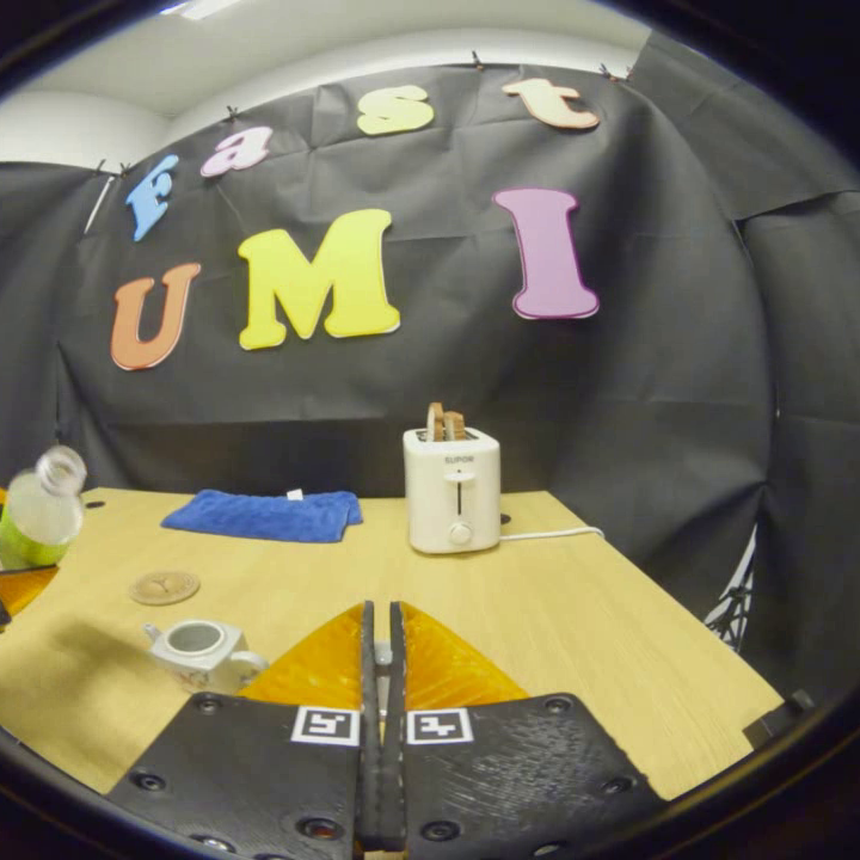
width of the white toaster at <450, 467> in scene = 12.3 cm
